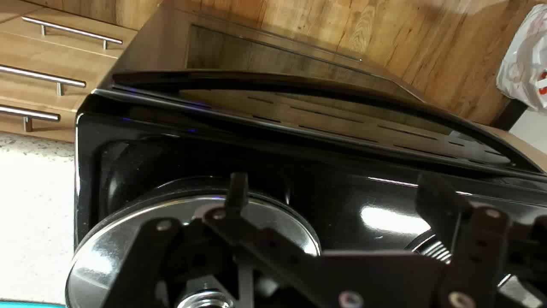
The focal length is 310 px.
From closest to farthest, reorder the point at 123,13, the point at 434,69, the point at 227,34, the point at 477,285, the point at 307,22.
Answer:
the point at 477,285, the point at 227,34, the point at 123,13, the point at 307,22, the point at 434,69

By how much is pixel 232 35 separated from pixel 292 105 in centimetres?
58.2

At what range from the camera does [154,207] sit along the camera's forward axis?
10.52 inches

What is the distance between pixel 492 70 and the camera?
1551 mm

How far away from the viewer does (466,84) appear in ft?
5.15

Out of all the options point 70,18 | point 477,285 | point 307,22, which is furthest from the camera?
point 307,22

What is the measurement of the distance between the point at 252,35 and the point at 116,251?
0.91 meters

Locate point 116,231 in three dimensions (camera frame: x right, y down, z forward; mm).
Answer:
(-138, 67, 273)

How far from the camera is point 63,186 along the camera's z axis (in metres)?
0.38

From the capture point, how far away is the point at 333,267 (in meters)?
0.08

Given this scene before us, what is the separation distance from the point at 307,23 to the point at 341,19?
14.3cm

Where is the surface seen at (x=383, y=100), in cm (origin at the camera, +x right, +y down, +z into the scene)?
(15.6, -7.8, 45.0)

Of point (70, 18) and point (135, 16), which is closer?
point (70, 18)

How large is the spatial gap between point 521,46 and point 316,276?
1.81 meters

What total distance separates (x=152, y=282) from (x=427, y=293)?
0.236 feet

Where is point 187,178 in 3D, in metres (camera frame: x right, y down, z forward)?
(-0.090, 0.024, 0.319)

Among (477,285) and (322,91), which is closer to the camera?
(477,285)

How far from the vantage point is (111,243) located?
280 millimetres

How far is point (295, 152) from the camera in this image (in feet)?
1.23

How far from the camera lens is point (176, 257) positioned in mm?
103

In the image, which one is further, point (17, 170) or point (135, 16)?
point (135, 16)

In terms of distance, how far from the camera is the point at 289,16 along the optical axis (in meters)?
1.26

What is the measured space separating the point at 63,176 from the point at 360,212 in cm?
38.9
